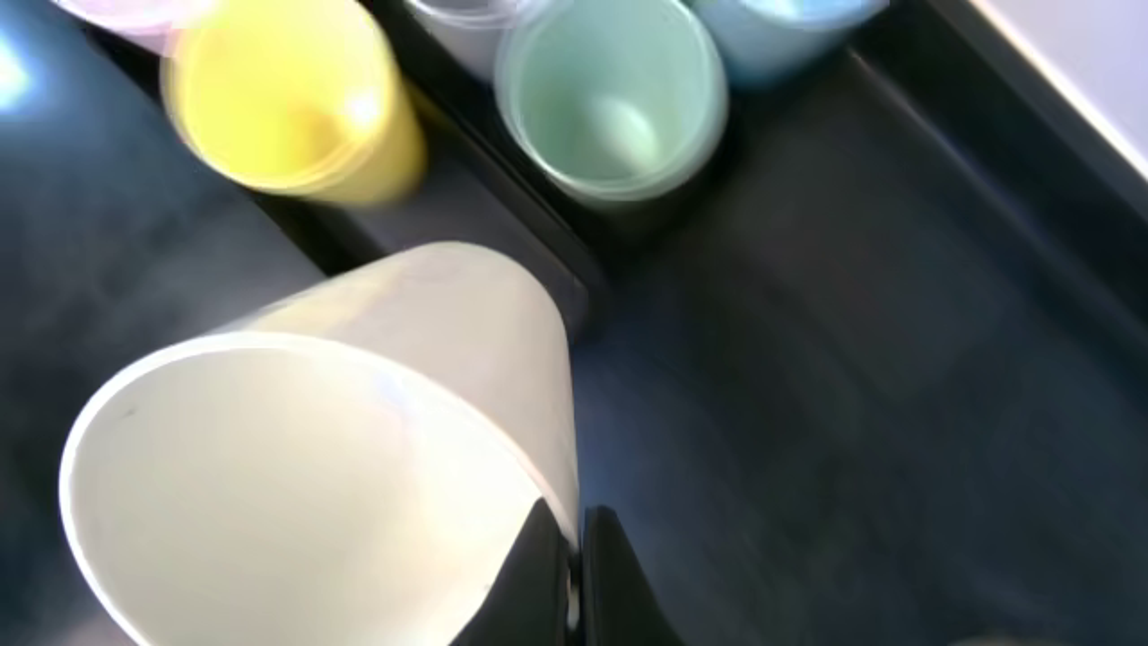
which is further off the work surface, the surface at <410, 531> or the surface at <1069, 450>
surface at <410, 531>
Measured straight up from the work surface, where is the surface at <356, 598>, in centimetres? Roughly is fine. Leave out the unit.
18
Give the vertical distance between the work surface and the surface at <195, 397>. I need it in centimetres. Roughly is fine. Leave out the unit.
19
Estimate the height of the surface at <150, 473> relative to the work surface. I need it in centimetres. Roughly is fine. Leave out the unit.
20
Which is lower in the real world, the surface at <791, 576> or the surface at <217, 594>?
surface at <791, 576>
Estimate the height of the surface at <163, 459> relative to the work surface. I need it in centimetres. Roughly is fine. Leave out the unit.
19
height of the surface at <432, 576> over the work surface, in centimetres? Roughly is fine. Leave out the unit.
17
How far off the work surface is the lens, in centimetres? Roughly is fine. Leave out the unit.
29
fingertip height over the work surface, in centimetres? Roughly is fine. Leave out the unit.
19
